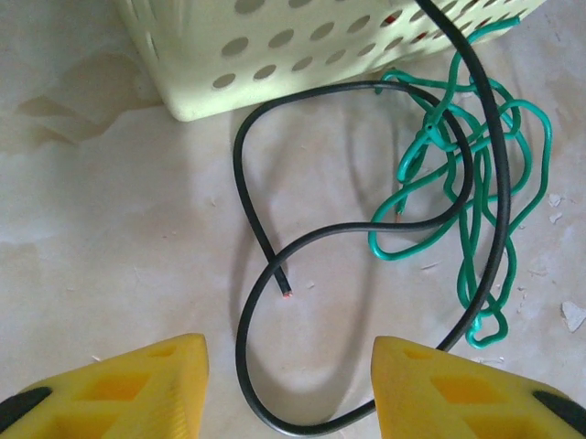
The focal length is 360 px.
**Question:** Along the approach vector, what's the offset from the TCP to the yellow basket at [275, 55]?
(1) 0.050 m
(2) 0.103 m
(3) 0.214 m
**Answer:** 1

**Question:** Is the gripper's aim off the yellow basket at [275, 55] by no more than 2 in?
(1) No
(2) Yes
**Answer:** 1

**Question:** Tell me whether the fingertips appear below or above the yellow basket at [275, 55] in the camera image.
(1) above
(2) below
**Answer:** 2

